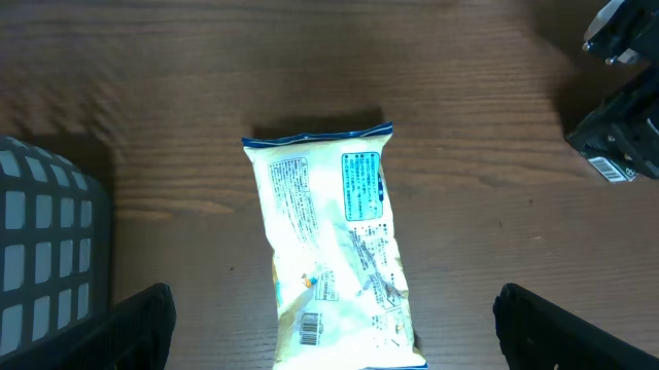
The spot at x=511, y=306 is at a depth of 8.5 cm.
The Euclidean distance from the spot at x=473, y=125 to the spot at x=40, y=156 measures 36.7 cm.
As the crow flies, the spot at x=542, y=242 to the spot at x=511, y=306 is 28.2 cm.
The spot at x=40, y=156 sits 24.3 cm from the camera.
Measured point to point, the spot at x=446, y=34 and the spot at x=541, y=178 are 17.3 cm apart.
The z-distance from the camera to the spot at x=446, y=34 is 34.1 cm.
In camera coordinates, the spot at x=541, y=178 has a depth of 32.5 cm.
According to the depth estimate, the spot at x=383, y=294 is 27.4 cm from the camera.
